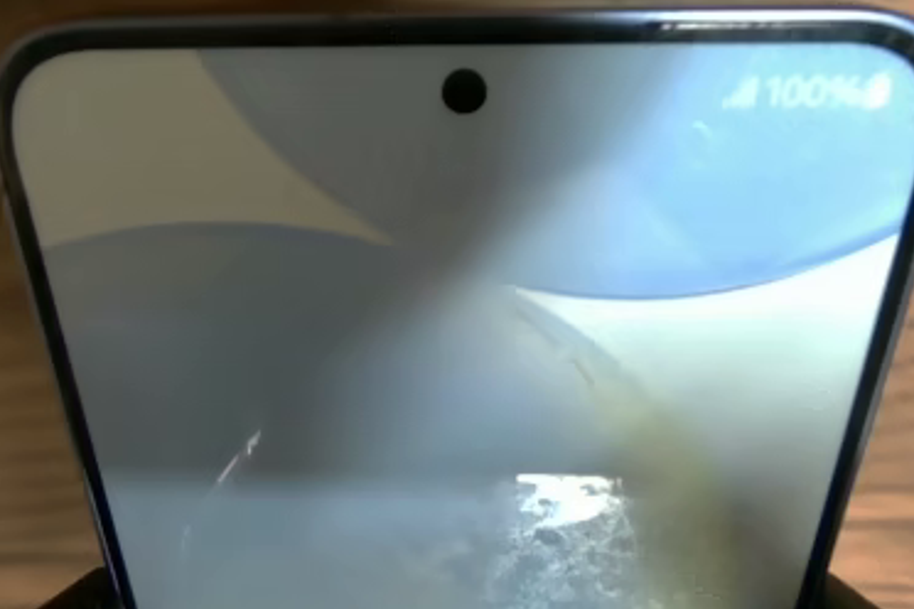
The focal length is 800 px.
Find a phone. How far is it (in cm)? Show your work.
Location: (472, 268)
Edge pixels: (64, 402), (877, 389)
Apparent size = sqrt((877 - 64)^2 + (402 - 389)^2) = 813 px
Real size ≈ 7.5 cm
Depth = focal length * real size / apparent size = 800 * 7.5 / 813 = 7.4 cm
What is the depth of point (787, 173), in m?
0.064
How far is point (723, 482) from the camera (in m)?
0.077
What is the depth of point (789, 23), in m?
0.060
